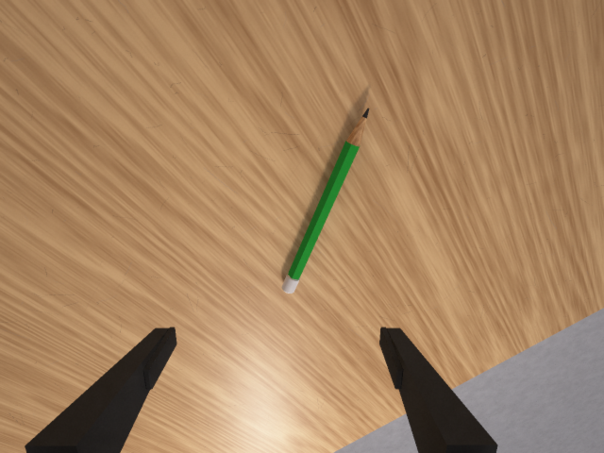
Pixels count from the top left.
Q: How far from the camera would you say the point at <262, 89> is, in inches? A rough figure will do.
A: Around 7 inches.
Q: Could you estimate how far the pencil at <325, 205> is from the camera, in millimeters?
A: About 206 millimeters.
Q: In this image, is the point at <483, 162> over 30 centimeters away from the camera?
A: nope
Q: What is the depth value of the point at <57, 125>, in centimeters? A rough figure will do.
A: It's roughly 17 centimeters from the lens.
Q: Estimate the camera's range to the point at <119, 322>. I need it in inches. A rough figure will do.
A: Its depth is about 9 inches.
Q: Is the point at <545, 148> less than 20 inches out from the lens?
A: yep
